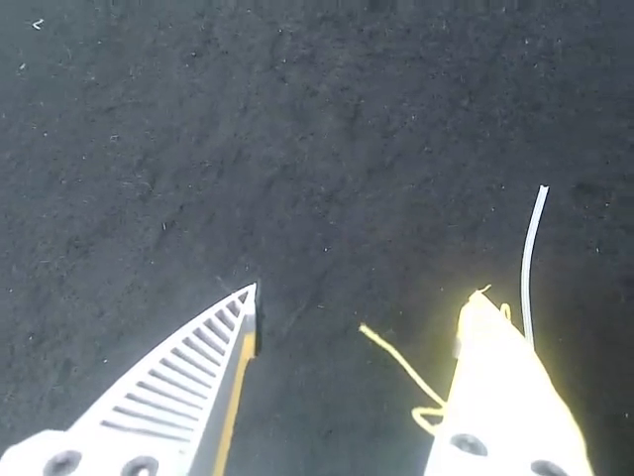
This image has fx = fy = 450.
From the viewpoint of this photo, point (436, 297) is 8.3 inches away.
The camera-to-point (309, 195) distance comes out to 8.9 inches.
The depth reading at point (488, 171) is 8.7 inches.
